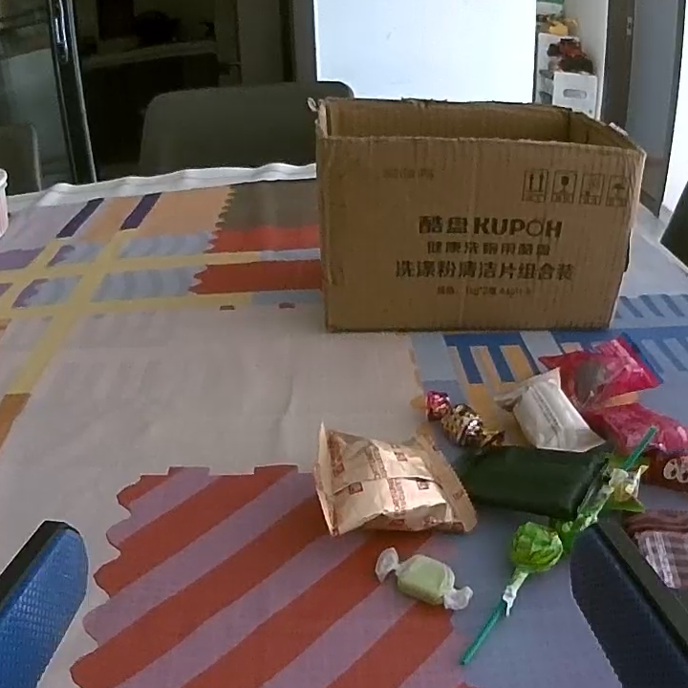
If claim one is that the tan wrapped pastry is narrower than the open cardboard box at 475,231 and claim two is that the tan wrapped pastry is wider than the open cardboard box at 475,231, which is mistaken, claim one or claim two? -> claim two
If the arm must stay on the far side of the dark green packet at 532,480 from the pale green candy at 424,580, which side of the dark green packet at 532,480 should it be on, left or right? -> right
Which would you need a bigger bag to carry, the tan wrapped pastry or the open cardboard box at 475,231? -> the open cardboard box
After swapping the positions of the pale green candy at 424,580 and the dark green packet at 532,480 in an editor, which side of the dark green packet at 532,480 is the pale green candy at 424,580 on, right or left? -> right
